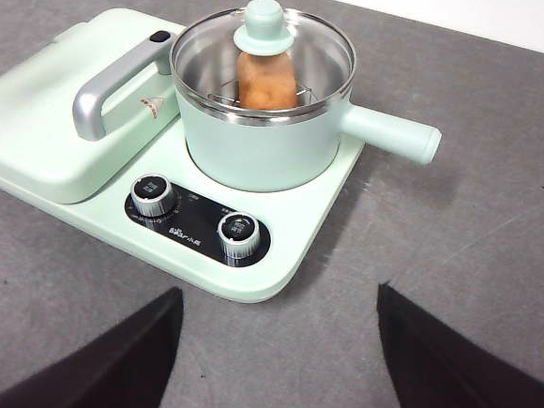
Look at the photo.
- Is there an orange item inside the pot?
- Yes, there is an orange item inside the pot.
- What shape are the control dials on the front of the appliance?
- The control dials are round, like short cylinders.
- please estimate depth for the lid at (264, 33)
A rough figure will do. Say it as you would aloud.
- Thirty-three centimetres
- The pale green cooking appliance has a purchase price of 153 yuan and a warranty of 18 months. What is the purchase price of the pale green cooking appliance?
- 153 yuan
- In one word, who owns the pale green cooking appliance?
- Can't tell; the photo doesn't show who owns it.
